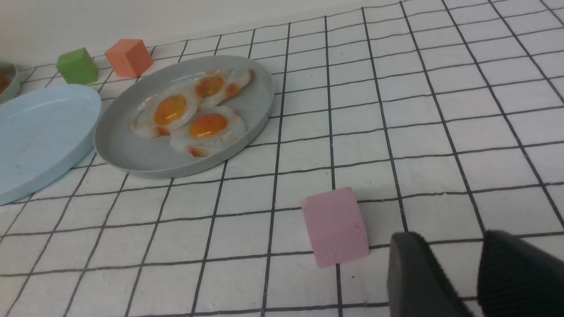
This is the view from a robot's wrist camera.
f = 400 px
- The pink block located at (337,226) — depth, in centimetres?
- Estimated at 24.7 centimetres.
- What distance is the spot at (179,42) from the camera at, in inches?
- I'd estimate 22.3 inches.
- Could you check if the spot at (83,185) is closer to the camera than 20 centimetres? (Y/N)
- N
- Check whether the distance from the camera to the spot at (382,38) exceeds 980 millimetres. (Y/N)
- N
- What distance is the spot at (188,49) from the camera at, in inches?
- The depth is 21.4 inches.
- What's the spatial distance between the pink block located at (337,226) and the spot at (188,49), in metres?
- My estimate is 0.394 metres.
